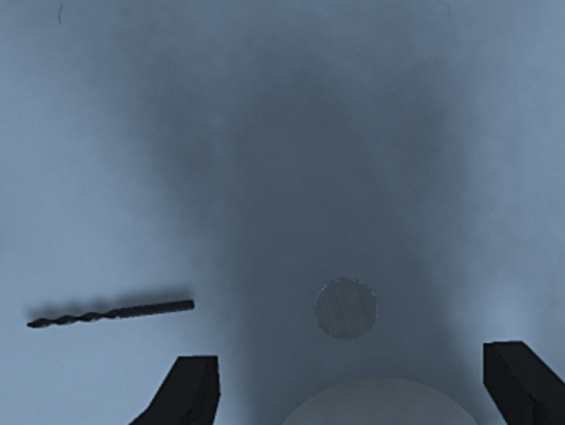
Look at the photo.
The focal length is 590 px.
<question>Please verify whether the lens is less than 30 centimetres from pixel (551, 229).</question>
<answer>yes</answer>
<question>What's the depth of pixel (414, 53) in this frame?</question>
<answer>about 18 centimetres</answer>
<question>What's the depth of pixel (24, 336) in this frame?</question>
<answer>about 20 centimetres</answer>
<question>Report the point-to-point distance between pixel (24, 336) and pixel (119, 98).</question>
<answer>about 9 centimetres</answer>
